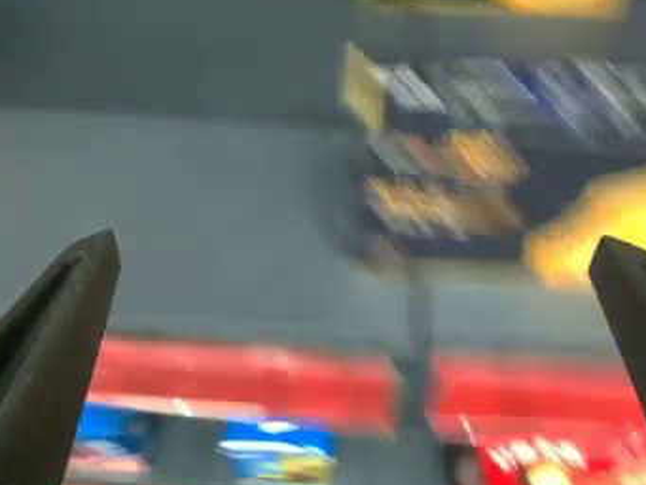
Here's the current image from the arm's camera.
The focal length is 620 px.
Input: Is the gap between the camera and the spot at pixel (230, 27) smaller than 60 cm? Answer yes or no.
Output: yes
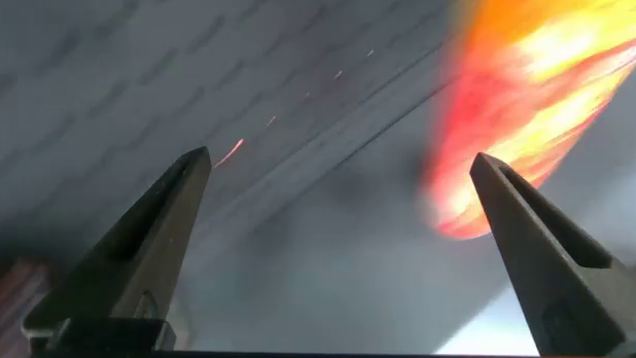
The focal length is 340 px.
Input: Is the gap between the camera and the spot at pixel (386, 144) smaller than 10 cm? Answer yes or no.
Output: no
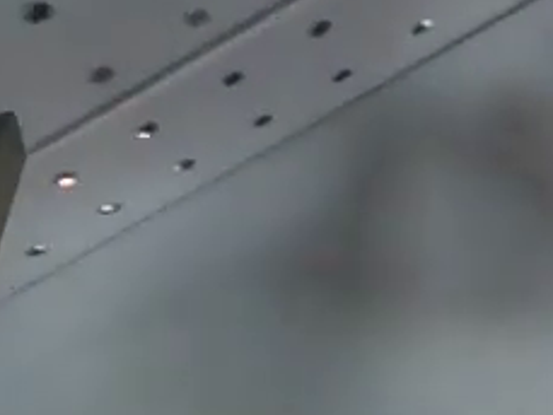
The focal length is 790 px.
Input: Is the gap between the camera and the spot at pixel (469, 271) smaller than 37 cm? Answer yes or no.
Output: yes
